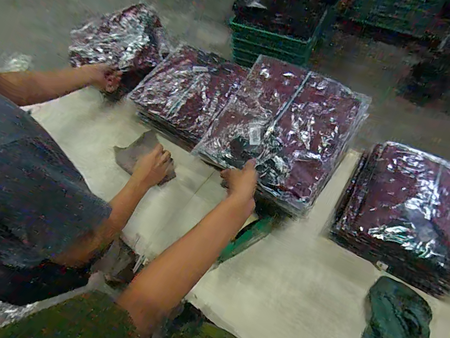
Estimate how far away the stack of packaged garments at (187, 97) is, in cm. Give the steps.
Edge pixels: (212, 52), (156, 129)
Real size ≈ 33.7 cm
Size in pixels = √((212 - 156)² + (129 - 52)²) = 95 px
Focal length ≈ 260 px
Distance from the camera = focal length · real size / size in pixels = 260 · 33.7 / 95 = 92.2 cm
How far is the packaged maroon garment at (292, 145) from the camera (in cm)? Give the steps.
Edge pixels: (331, 78), (258, 193)
Real size ≈ 33.3 cm
Size in pixels = √((331 - 258)² + (193 - 78)²) = 136 px
Distance from the camera = focal length · real size / size in pixels = 260 · 33.3 / 136 = 63.7 cm
